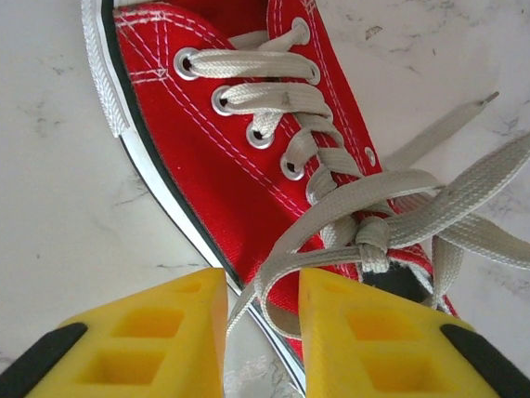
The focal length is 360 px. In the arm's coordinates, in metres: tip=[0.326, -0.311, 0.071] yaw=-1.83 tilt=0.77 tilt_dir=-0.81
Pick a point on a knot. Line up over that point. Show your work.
Knot: pixel (370, 237)
Where the gripper would land: (263, 286)
Error right in the image ≈ 0.023 m
Error up in the image ≈ 0.013 m
Image right, in the arm's axes = (cos(yaw), sin(yaw)) = (cos(-1.83), sin(-1.83)) = (-0.256, -0.967)
Image up, in the arm's axes = (-sin(yaw), cos(yaw)) = (0.967, -0.256)
Move = error right × image right + error up × image up = 0.023 × (-0.256, -0.967) + 0.013 × (0.967, -0.256) = (0.007, -0.026) m
Target = tip + move = (0.326, -0.311) + (0.007, -0.026) = (0.333, -0.337) m
Distance to move = √(0.007² + (-0.026)²) = 0.027 m
Lined up to begin with (within 0.02 m)? 0.027 ≥ 0.02, so no
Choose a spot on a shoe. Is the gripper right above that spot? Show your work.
Shoe: pixel (230, 105)
Where the gripper would land: (263, 286)
Error right in the image ≈ -0.003 m
Error up in the image ≈ 0.054 m
Image right, in the arm's axes = (cos(yaw), sin(yaw)) = (cos(-1.83), sin(-1.83)) = (-0.256, -0.967)
Image up, in the arm's axes = (-sin(yaw), cos(yaw)) = (0.967, -0.256)
Move = error right × image right + error up × image up = -0.003 × (-0.256, -0.967) + 0.054 × (0.967, -0.256) = (0.053, -0.011) m
Target = tip + move = (0.326, -0.311) + (0.053, -0.011) = (0.379, -0.322) m
Distance to move = √(0.053² + (-0.011)²) = 0.054 m
Lined up (within 0.02 m)? 0.054 ≥ 0.02, so no
